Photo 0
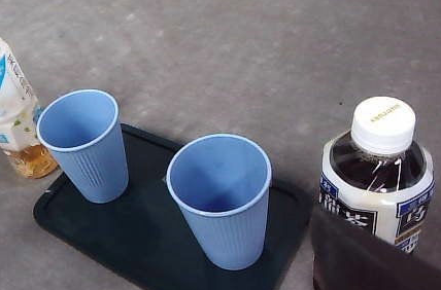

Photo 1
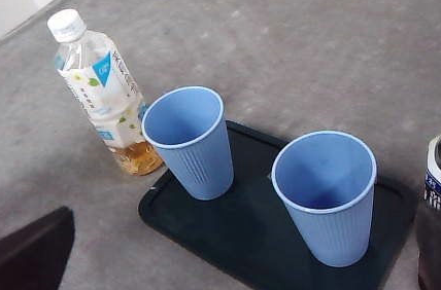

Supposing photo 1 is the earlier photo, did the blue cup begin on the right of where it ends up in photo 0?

yes

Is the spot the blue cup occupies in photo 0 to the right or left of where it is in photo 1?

left

